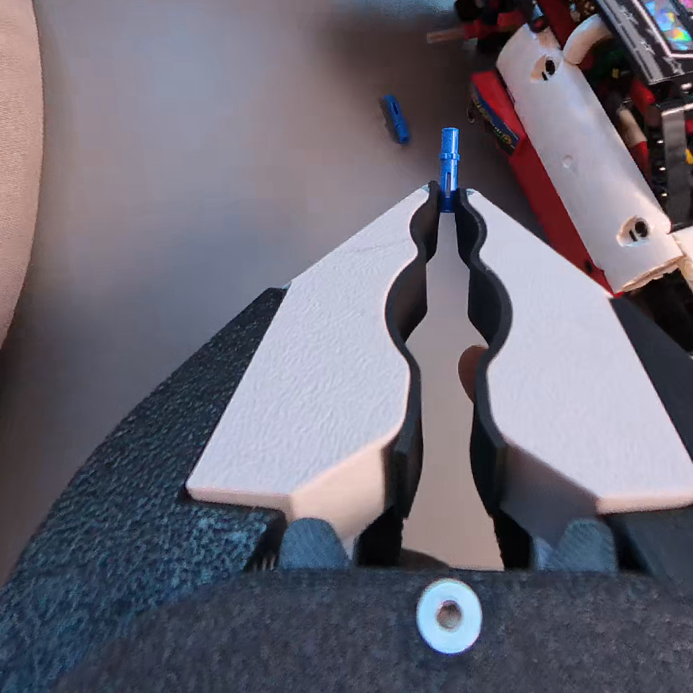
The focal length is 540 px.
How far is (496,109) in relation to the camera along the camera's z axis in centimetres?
18.0

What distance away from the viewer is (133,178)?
0.745 ft

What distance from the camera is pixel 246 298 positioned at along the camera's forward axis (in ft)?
0.681

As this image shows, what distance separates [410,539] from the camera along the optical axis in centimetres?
17.9

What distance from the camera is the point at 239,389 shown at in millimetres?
84

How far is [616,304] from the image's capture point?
86 millimetres

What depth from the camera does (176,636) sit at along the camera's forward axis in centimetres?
5.8

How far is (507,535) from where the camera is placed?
174 mm

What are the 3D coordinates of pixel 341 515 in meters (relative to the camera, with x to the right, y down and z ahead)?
(0.000, 0.020, 0.075)

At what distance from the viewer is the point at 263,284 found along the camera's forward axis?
8.17 inches

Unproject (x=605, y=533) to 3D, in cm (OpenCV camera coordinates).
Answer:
(2.9, 2.0, 6.0)

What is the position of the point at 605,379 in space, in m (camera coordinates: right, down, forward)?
(0.038, 0.005, 0.075)
